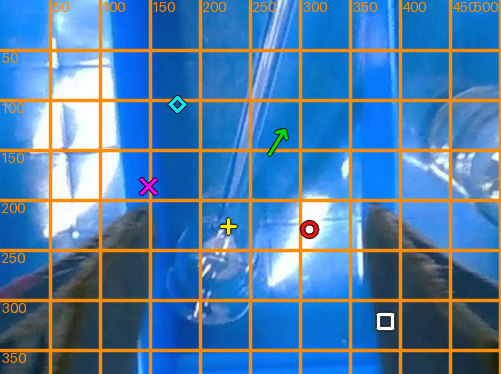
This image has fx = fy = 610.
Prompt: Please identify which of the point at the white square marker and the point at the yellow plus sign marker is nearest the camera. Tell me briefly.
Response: Looks like the point at the white square marker.

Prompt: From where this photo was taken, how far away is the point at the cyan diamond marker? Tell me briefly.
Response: Depth: 238 millimetres.

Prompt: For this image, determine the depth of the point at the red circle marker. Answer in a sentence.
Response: That's 248 millimetres.

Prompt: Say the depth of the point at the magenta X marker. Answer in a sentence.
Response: It's roughly 220 millimetres from the lens.

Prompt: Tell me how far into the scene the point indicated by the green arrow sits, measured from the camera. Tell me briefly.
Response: Around 239 millimetres.

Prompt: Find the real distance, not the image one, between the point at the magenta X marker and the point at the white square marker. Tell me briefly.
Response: Approximately 118 millimetres.

